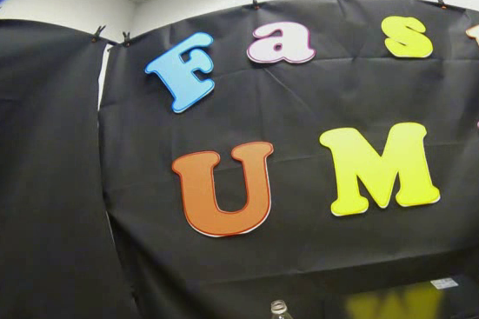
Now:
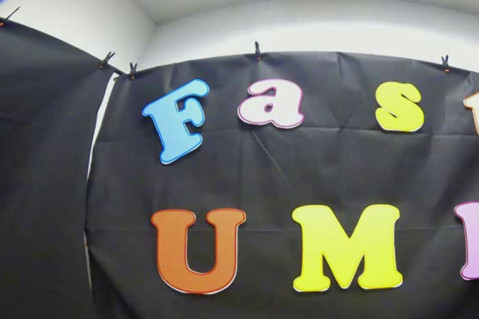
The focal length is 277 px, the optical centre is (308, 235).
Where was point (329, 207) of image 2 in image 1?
[355, 129]
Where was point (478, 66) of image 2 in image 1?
[472, 5]
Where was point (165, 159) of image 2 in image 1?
[178, 108]
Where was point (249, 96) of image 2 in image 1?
[255, 40]
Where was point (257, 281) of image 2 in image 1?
[293, 211]
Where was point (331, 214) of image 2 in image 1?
[359, 135]
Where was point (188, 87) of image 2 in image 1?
[190, 40]
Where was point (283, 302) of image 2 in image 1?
[323, 231]
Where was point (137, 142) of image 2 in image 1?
[145, 98]
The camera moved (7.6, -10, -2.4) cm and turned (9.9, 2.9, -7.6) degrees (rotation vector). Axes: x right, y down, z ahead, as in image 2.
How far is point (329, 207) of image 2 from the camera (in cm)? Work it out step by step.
In image 1: (355, 129)
Lens distortion: too large to triangulate
Estimated depth ~ 85.3 cm
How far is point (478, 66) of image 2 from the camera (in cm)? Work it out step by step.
In image 1: (472, 5)
Lens distortion: too large to triangulate
Estimated depth ~ 92.6 cm
